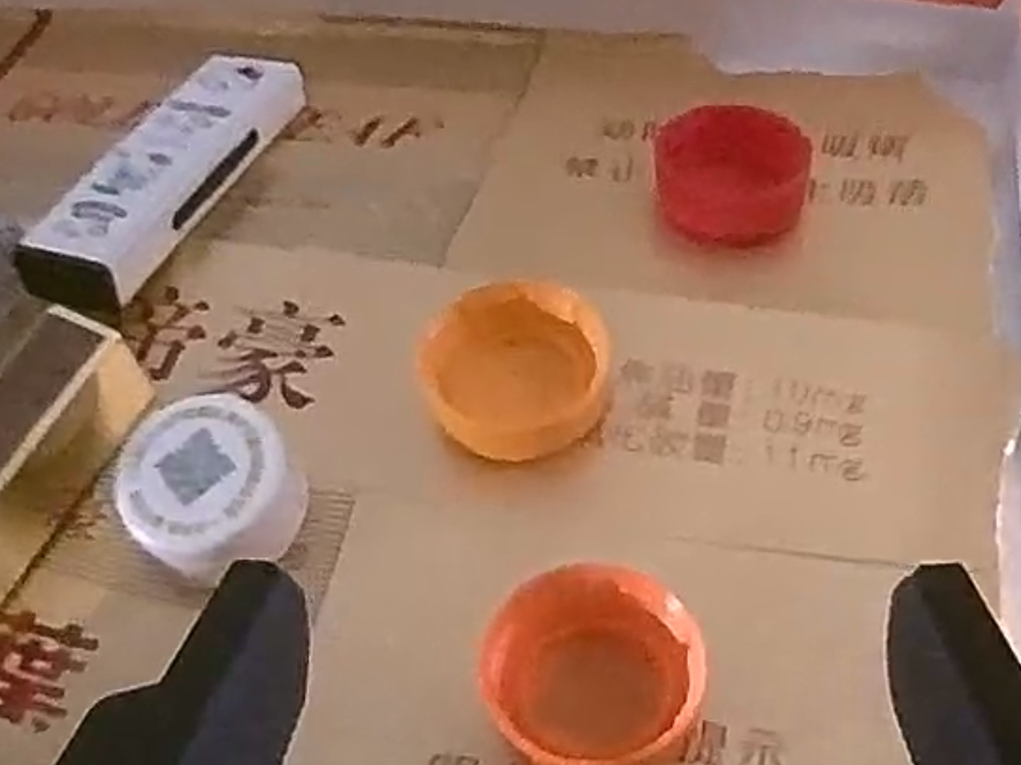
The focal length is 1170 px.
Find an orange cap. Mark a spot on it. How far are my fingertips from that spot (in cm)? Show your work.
Where the fingertips would meet: at (617, 601), depth ≈ 12.9 cm
Orange cap: at (596, 673), depth ≈ 15.5 cm
Ahead = object depth − fingertip depth = 15.5 − 12.9 = 2.6 cm
Right of the fingertips ≈ -0.3 cm
Down from the fingertips ≈ 1.8 cm
Straight-line distance = √(ahead² + right² + down²) = √(2.6² + (-0.3)² + 1.8²) = 3.2 cm
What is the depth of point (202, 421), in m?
0.176
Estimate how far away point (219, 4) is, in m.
0.283
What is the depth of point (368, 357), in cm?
19.9
